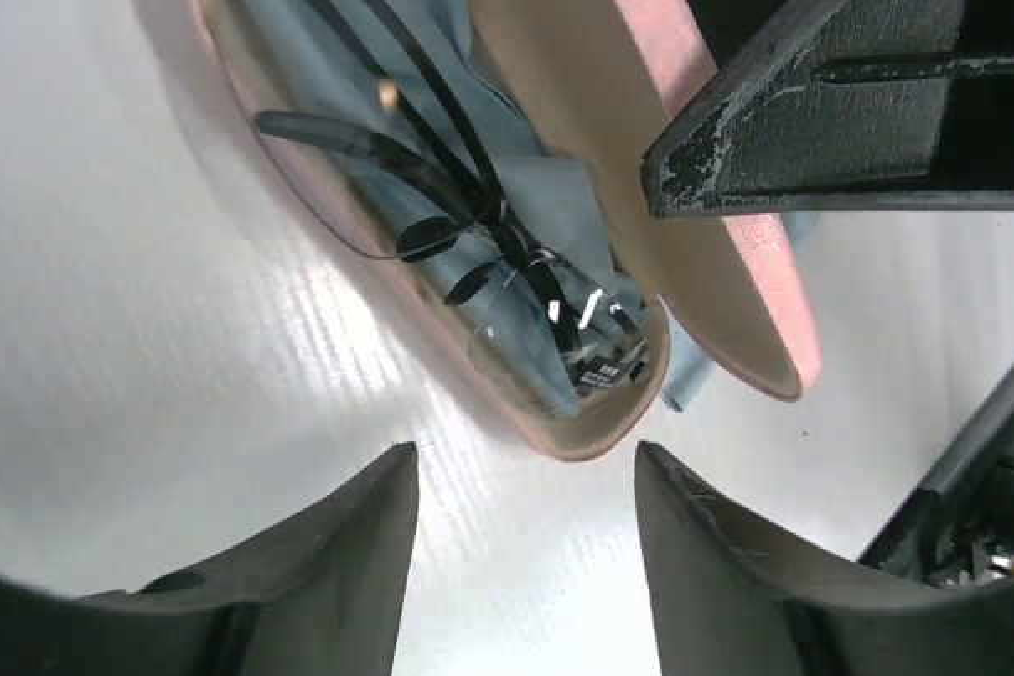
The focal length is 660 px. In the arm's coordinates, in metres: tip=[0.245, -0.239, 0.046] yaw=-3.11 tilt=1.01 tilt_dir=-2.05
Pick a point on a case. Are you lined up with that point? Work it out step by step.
Case: at (597, 101)
Going straight down, the gripper lands at: (434, 437)
Error right in the picture ≈ 0.008 m
Error up in the picture ≈ 0.076 m
Picture right, in the arm's axes = (cos(yaw), sin(yaw)) = (cos(-3.11), sin(-3.11)) = (-1.000, -0.032)
Picture up, in the arm's axes = (-sin(yaw), cos(yaw)) = (0.032, -1.000)
Move = error right × picture right + error up × picture up = 0.008 × (-1.000, -0.032) + 0.076 × (0.032, -1.000) = (-0.006, -0.076) m
New position = tip + move = (0.245, -0.239) + (-0.006, -0.076) = (0.239, -0.315) m
Distance to move = √((-0.006)² + (-0.076)²) = 0.076 m
Lined up (within 0.02 m)? 0.076 ≥ 0.02, so no
